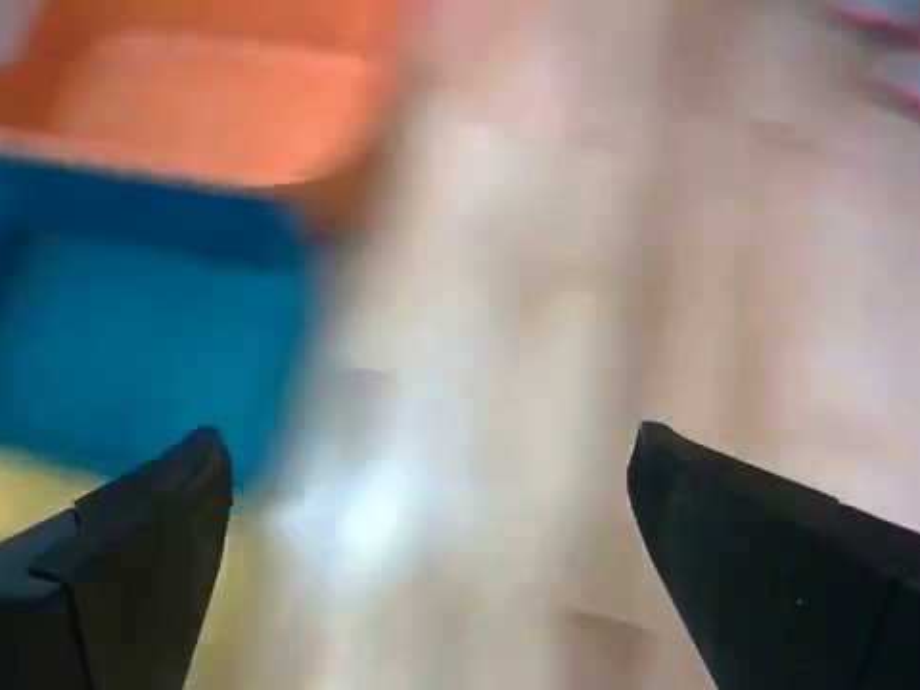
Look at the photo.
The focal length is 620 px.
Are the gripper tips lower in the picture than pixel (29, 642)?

no

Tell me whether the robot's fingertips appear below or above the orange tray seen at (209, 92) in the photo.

below

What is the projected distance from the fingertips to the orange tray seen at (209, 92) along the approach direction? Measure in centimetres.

28.5

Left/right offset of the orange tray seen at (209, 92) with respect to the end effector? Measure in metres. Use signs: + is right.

-0.103

